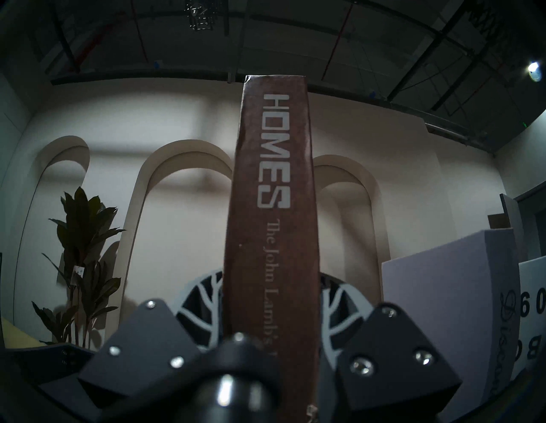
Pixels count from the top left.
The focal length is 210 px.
How far away does the surface at (x=385, y=257) sit from the point where this was shot?
[A] 3 ft
[B] 5 ft
[C] 2 ft
[B] 5 ft
What's the depth to the surface at (x=158, y=23)?
[A] 5 ft
[B] 25 ft
[C] 9 ft
[D] 15 ft
[C] 9 ft
For the surface at (x=247, y=44) and the surface at (x=169, y=152), which is farther from the camera?
[A] the surface at (x=247, y=44)
[B] the surface at (x=169, y=152)
[A] the surface at (x=247, y=44)
The surface at (x=185, y=82) nearer to the lens than the surface at (x=110, y=183)?
[A] No
[B] Yes
[A] No
